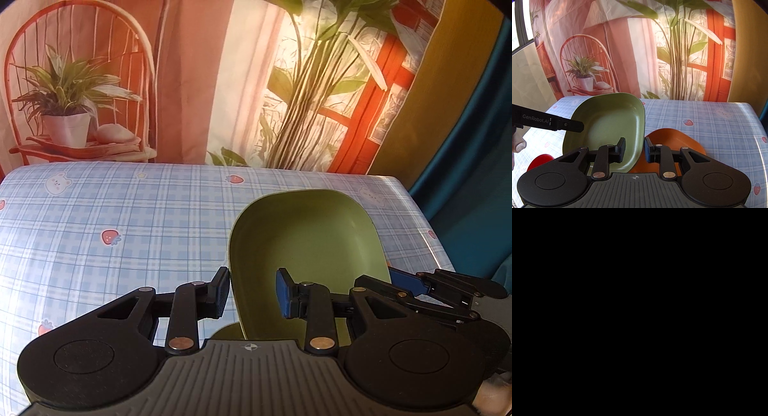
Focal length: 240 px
1. how far away is the square green bowl at <307, 243> from the camera in this shot
0.188 m
2. camera to the blue checked table at <128, 224> distance pls
0.300 m
3. Please tell me the depth of the spot at <127, 343> as seen from the camera.
0.055 m
